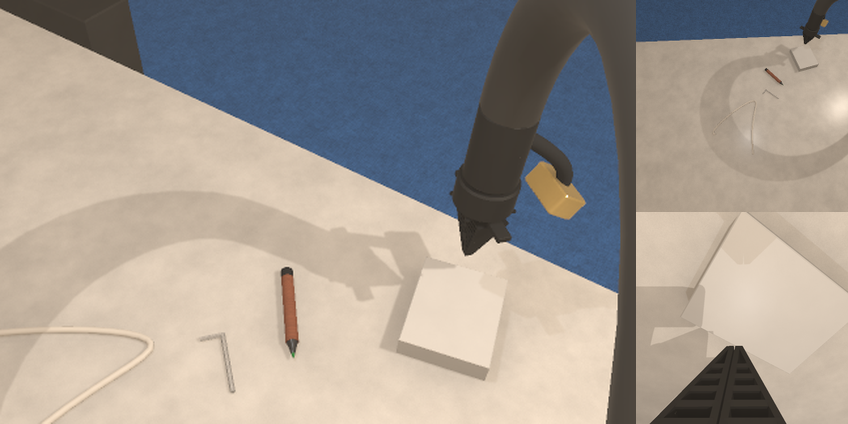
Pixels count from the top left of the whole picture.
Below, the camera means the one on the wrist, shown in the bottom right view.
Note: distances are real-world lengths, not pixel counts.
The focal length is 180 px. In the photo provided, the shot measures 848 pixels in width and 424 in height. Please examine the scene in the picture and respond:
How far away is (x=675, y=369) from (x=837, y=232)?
207 millimetres

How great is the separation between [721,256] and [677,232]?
45 millimetres

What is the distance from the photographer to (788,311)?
14.1 cm

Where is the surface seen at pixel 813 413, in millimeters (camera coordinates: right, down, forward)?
(98, 132, 248)

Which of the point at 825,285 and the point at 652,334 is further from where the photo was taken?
the point at 652,334

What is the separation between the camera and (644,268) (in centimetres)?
15.6

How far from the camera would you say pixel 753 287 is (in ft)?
0.43

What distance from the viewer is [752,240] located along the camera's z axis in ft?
0.38

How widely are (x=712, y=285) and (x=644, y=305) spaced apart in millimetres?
80

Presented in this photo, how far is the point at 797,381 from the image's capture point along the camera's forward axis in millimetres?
217

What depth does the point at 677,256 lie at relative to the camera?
0.15 m

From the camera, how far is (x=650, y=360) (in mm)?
209

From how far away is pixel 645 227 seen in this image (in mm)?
140

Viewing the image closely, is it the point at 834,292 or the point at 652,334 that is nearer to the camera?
the point at 834,292

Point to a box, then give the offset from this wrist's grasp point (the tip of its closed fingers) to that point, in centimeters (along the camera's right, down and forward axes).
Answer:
[768, 297], offset (2.3, -3.1, 4.8)

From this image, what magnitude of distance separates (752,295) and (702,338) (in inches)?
3.24

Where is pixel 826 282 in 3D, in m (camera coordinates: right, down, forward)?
(0.060, -0.025, 0.127)
